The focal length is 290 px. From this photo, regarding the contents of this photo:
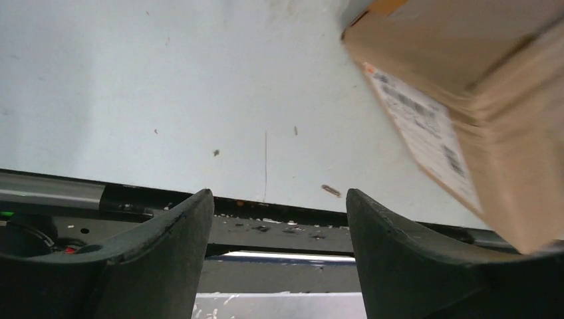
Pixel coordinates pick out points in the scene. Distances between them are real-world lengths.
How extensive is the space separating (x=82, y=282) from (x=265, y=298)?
1.142 feet

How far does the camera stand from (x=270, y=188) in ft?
0.89

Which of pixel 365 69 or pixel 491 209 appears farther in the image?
pixel 365 69

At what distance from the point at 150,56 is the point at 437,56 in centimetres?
16.7

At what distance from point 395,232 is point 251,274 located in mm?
274

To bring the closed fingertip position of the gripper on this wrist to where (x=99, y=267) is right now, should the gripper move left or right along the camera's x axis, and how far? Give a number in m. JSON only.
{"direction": "left", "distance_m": 0.035}

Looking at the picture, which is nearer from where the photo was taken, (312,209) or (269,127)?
(269,127)

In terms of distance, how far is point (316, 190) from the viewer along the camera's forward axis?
289mm

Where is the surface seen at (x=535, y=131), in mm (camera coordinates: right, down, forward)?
(113, -13, 127)

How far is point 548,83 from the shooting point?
0.11m

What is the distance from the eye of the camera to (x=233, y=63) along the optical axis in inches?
7.85

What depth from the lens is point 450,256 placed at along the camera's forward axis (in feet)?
0.20

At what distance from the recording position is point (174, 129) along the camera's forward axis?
0.21m

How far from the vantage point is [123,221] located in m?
0.24

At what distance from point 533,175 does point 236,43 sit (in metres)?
0.19

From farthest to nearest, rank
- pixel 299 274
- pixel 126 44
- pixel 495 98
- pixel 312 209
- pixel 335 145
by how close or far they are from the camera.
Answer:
1. pixel 299 274
2. pixel 312 209
3. pixel 335 145
4. pixel 126 44
5. pixel 495 98

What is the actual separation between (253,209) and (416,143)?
0.521 ft

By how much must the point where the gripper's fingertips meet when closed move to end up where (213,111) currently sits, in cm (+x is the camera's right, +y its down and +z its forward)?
(-5.0, -5.5, 6.6)

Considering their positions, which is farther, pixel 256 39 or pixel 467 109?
pixel 256 39

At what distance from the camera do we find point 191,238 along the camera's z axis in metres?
0.11

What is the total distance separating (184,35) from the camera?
0.18m

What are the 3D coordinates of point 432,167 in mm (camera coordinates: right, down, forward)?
(113, 6, 216)

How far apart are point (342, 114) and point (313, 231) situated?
0.461 feet

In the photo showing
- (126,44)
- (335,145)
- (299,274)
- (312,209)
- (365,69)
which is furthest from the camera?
(299,274)

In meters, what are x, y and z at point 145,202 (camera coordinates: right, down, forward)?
(-0.119, 0.036, 0.245)

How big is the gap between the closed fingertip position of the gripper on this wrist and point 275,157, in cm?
10.6

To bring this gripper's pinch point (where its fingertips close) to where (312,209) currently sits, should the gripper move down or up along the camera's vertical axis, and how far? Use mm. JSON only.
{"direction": "down", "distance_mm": 34}
